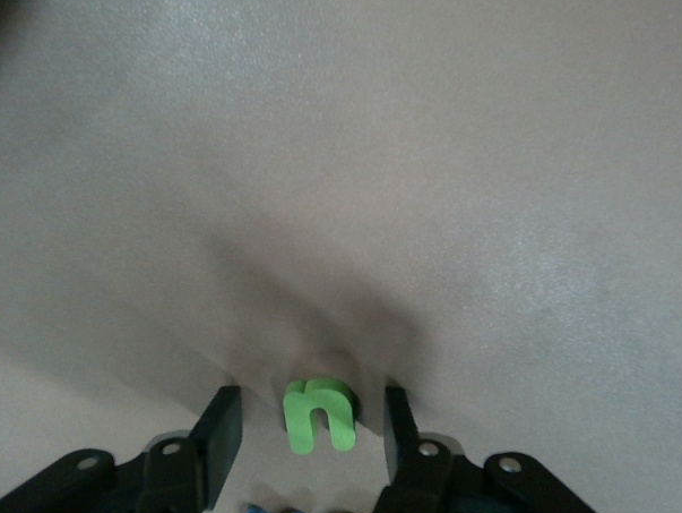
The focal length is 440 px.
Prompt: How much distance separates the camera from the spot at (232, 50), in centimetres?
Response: That's 13 centimetres.

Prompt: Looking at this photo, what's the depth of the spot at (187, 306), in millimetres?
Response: The camera is 148 millimetres from the spot at (187, 306).

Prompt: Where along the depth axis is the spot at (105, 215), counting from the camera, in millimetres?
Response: Looks like 142 millimetres.

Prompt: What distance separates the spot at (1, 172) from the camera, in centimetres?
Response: It's 14 centimetres away.

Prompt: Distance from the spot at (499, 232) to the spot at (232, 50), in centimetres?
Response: They're about 10 centimetres apart.

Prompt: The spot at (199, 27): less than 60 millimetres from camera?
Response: No.

